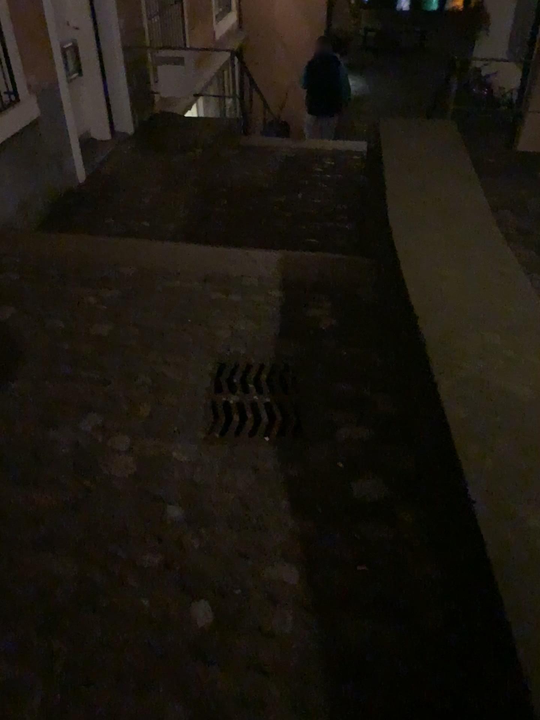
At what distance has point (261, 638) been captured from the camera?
1.55 metres

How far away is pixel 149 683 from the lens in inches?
58.1

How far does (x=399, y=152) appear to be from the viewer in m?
3.52

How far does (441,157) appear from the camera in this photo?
3.35 m

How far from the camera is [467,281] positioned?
2.36 metres

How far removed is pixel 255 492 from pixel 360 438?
0.45 metres

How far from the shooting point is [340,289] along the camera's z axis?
3000 millimetres

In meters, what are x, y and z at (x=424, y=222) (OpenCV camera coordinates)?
(0.72, -0.60, 2.75)

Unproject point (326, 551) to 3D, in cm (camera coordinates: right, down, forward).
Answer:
(17, 59, 178)

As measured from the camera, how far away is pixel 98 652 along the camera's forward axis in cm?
155

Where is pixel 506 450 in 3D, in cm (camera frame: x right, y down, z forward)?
(65, 27, 164)

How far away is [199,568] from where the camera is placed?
1.74 metres

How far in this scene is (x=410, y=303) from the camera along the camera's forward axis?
2.32 metres

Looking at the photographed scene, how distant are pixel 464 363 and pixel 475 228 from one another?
3.21 ft
